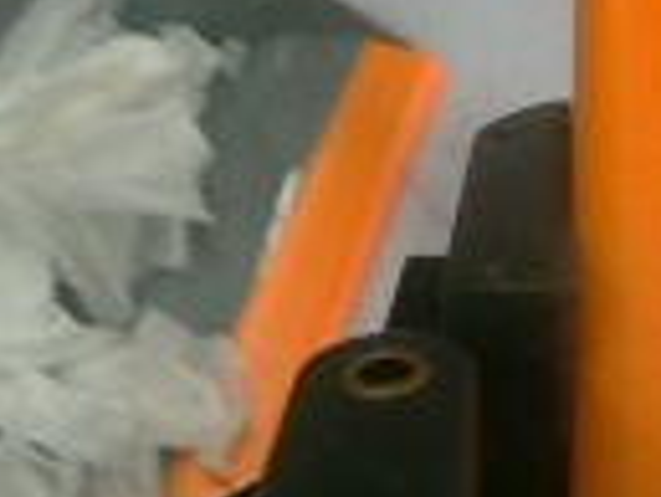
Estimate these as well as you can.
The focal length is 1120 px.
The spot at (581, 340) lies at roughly 8.3 cm from the camera.
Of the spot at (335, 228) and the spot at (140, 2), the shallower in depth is the spot at (335, 228).
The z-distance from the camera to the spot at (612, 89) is 9.0 cm.
